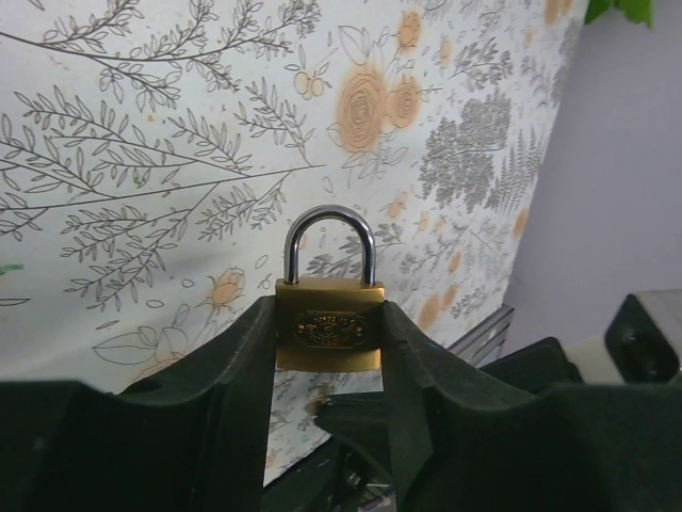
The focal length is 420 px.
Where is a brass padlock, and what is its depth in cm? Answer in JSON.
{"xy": [327, 315], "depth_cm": 13.7}
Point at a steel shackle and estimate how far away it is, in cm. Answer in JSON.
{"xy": [337, 212], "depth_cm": 13.4}
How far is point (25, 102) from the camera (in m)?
0.115
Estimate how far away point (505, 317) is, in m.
0.595
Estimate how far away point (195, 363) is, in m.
0.082
